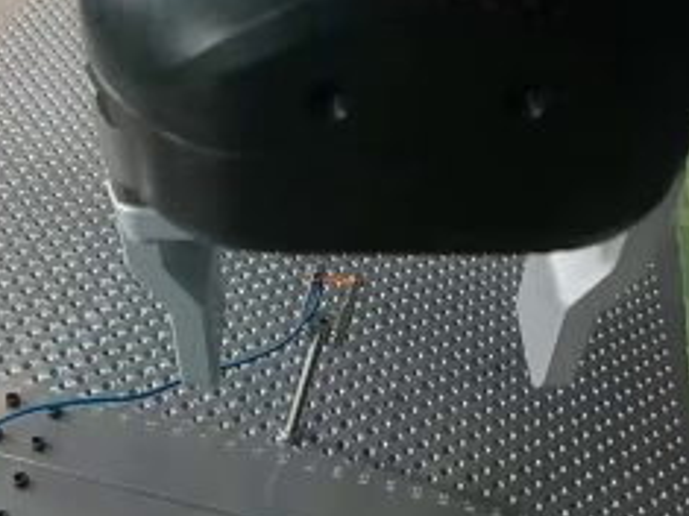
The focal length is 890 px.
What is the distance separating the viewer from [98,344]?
2.211 feet

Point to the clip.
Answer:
(338, 282)

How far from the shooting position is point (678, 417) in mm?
753

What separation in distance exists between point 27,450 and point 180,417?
0.11 metres

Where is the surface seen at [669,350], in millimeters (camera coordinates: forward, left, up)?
(814, -293, -84)

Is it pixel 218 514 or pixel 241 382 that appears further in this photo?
pixel 241 382

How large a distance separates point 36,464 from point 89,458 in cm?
3.5

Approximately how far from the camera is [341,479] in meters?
0.63

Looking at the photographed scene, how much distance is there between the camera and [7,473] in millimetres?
576

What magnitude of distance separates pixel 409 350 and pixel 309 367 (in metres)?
0.13

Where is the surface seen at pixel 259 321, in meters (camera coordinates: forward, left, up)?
(0.729, 0.070, -0.052)

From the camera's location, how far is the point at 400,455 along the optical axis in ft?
2.17

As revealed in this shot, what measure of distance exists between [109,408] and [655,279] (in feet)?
1.78

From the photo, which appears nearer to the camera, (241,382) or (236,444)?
(236,444)

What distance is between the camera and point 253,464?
0.62 m

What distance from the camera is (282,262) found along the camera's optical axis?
0.79m

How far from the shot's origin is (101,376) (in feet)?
2.14

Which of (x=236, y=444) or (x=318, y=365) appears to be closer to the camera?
(x=236, y=444)

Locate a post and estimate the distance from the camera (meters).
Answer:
[309,376], 0.639 meters
